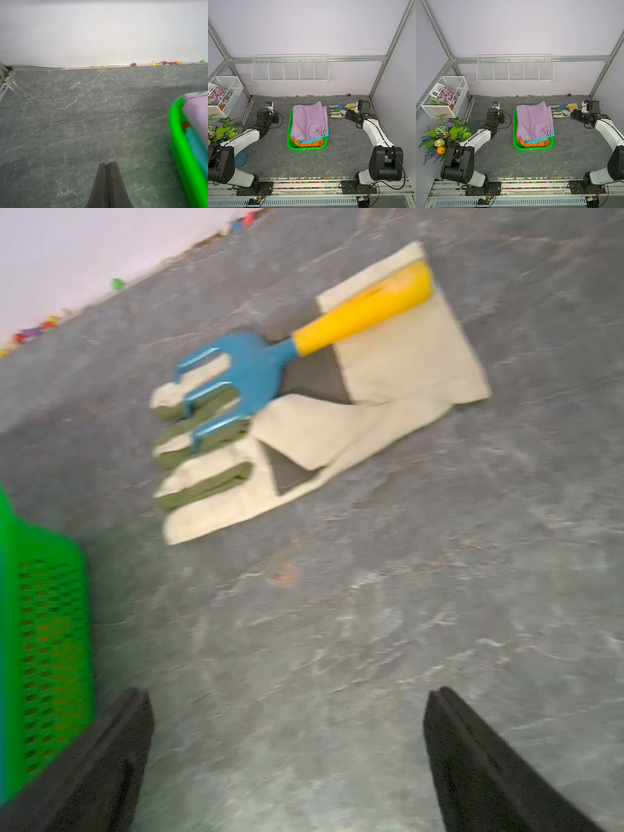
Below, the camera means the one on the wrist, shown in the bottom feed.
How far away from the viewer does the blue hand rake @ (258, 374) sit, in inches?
10.4

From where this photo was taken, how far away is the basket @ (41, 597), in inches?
9.0

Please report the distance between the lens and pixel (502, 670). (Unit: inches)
8.5

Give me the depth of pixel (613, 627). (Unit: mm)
209

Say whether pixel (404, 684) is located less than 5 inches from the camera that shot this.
No

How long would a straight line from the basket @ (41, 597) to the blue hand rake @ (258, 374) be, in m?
0.217

